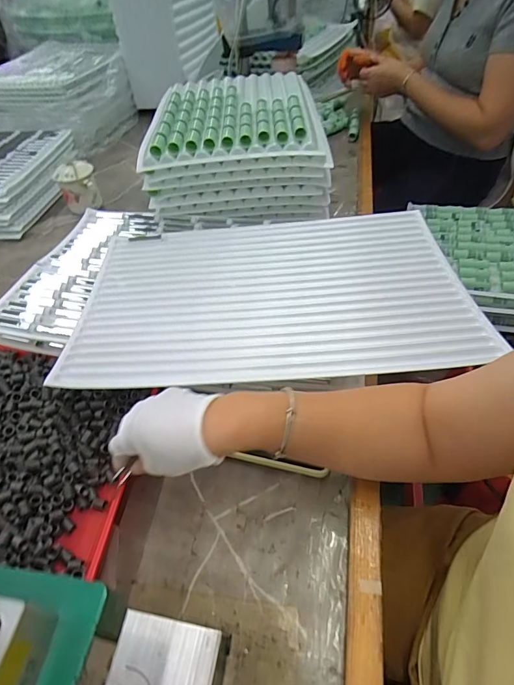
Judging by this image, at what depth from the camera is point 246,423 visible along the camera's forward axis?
34.6cm

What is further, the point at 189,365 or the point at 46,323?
the point at 46,323

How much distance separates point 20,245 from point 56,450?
0.568 metres

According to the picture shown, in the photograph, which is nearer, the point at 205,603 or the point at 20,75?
the point at 205,603

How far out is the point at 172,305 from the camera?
526 millimetres

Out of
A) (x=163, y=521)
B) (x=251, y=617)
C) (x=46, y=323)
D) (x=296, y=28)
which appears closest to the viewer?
(x=251, y=617)

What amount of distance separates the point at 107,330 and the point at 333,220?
385 mm

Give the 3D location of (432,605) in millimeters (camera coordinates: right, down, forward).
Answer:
(179, 268, 409)

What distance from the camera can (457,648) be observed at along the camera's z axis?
0.312 meters

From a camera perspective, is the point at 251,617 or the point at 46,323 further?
the point at 46,323

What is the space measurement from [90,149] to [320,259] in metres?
0.868

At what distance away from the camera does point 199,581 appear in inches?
15.35

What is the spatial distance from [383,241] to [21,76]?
3.520 ft

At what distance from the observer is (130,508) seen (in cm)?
44.1

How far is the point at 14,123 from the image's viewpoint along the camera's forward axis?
1.077 metres

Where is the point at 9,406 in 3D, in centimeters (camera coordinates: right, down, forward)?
(-29.8, 7.7, 47.5)

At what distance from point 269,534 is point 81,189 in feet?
2.551

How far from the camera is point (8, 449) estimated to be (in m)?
0.442

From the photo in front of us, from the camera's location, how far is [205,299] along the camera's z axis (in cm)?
53.3

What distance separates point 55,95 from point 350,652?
4.110 feet

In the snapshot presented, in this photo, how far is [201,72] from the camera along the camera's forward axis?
122.7 centimetres

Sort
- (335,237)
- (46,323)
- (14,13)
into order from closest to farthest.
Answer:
(46,323) < (335,237) < (14,13)

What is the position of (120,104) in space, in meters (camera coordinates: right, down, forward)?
(-0.399, -0.694, 1.138)
